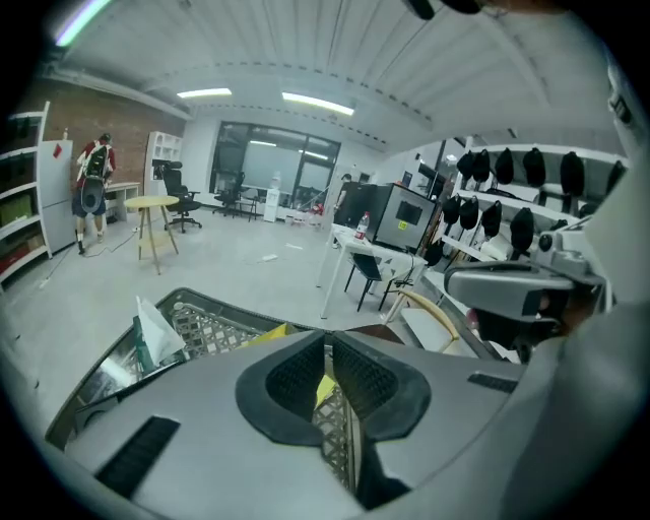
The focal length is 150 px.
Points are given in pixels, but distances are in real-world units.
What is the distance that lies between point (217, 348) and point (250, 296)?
3.840 ft

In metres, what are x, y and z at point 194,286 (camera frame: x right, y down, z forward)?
(-1.293, 0.283, 1.188)

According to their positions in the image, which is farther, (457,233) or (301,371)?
(457,233)

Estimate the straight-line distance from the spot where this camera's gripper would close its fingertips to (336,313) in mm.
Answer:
1482

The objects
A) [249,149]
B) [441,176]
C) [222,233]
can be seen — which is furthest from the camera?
[441,176]

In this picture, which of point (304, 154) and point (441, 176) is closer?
point (304, 154)

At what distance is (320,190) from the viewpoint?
13.717 feet

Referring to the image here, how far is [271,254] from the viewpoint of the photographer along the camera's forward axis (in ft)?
7.357

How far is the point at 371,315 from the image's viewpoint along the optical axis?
5.252 feet

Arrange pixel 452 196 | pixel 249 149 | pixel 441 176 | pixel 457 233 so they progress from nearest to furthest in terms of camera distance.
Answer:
pixel 452 196 → pixel 249 149 → pixel 441 176 → pixel 457 233

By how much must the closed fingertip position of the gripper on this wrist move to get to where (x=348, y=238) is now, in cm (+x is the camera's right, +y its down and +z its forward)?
(14.8, -20.5, 106.3)

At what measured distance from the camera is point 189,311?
34.6 centimetres

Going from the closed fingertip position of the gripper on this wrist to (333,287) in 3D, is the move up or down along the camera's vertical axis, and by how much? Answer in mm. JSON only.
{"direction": "down", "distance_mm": 195}

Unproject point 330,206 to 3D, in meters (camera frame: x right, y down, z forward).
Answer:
(0.051, -1.381, 4.020)

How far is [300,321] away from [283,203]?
377.0cm

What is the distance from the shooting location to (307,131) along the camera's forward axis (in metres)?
3.386

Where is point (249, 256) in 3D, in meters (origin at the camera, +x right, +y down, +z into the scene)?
(-1.112, -0.017, 2.008)

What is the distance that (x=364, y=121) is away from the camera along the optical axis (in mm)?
2730

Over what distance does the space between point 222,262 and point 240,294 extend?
0.646 meters

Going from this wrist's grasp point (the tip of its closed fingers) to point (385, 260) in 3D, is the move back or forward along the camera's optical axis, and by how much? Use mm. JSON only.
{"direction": "forward", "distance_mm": 1033}

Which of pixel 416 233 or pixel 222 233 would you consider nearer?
pixel 416 233

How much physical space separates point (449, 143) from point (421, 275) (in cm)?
618.0

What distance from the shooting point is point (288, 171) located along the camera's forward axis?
388.4cm

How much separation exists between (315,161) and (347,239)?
3754mm

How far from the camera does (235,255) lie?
6.274 feet

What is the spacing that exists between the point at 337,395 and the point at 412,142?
13.999 ft

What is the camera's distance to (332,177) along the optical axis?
150.72 inches
